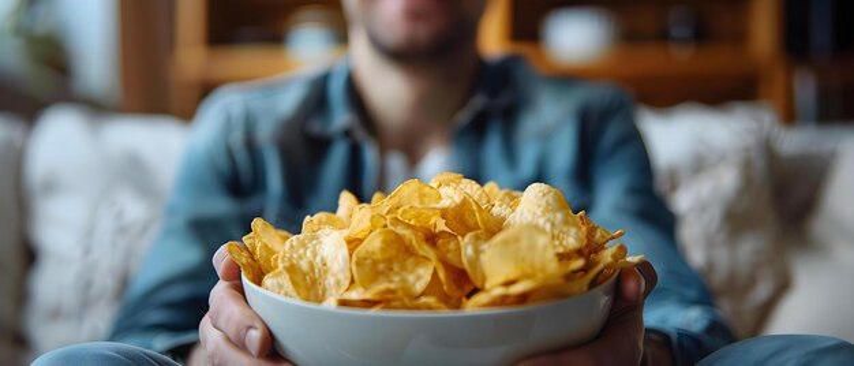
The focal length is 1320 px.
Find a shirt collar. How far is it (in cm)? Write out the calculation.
Location: (349, 116)
Edges: (308, 122), (513, 86)
Apparent size = sqrt((513 - 308)^2 + (122 - 86)^2) = 208 px
True size: about 22.5 cm
Distance from the camera = focal length * true size / apparent size = 1320 * 22.5 / 208 = 142.8 cm
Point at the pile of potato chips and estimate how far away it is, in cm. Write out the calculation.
Location: (437, 247)
Edges: (232, 256), (625, 247)
Apparent size = sqrt((625 - 232)^2 + (256 - 247)^2) = 393 px
True size: about 25.1 cm
Distance from the camera = focal length * true size / apparent size = 1320 * 25.1 / 393 = 84.3 cm
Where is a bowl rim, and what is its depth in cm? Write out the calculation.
Location: (431, 313)
Edges: (246, 286), (611, 294)
Apparent size = sqrt((611 - 246)^2 + (294 - 286)^2) = 365 px
True size: about 22.5 cm
Distance from the camera = focal length * true size / apparent size = 1320 * 22.5 / 365 = 81.4 cm
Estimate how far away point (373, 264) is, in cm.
83.4
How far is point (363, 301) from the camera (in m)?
0.834
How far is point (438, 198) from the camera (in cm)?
88.1
